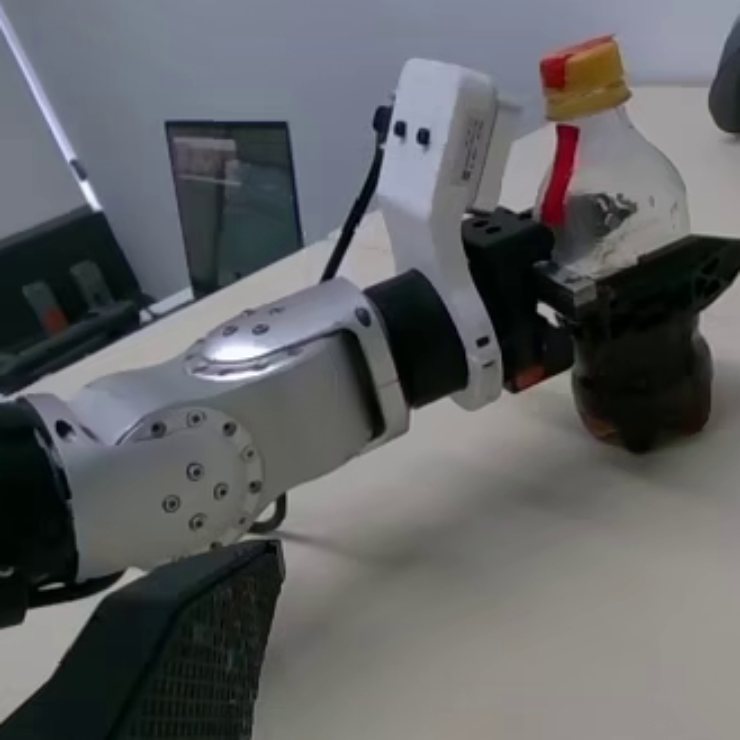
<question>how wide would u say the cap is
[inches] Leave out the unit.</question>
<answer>1.0</answer>
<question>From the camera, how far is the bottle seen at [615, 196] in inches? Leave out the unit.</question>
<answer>12.4</answer>
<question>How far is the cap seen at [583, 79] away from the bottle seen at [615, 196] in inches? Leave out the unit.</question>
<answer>1.6</answer>
